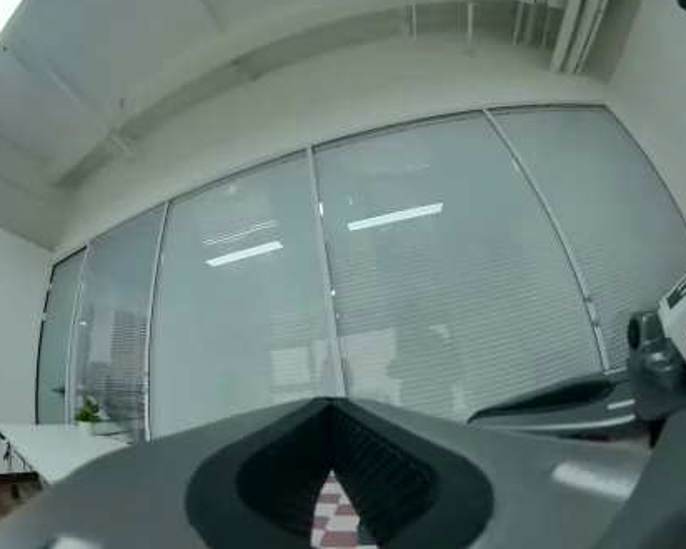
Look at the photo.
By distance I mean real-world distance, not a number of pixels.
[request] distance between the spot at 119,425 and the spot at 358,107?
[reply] About 2.311 meters, straight-line.
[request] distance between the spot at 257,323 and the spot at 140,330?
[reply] About 0.779 meters, straight-line.
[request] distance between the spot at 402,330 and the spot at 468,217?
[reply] About 0.548 meters, straight-line.
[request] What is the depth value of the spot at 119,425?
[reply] Its depth is about 0.980 meters.
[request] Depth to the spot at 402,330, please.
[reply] It's roughly 0.914 meters from the lens.
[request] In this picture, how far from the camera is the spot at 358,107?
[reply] I'd estimate 1.307 meters.
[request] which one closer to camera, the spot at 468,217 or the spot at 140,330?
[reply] The nearer one is the spot at 468,217.
